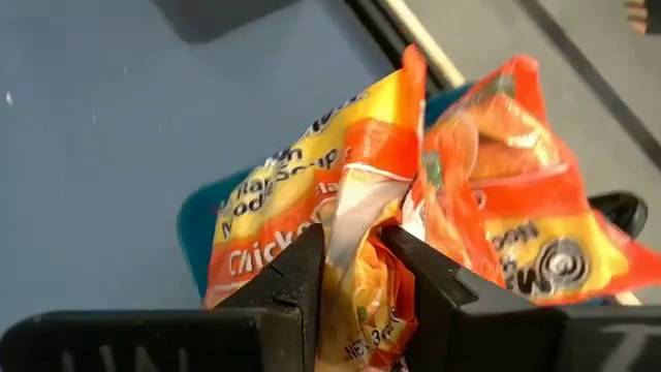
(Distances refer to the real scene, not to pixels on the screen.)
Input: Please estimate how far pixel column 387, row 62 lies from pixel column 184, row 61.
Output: approx. 0.162 m
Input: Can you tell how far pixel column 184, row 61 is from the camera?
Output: approx. 0.266 m
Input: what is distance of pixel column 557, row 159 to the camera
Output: approx. 0.108 m
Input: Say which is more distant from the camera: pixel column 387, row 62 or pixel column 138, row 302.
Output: pixel column 387, row 62
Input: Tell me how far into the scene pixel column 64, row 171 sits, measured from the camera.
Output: approx. 0.237 m
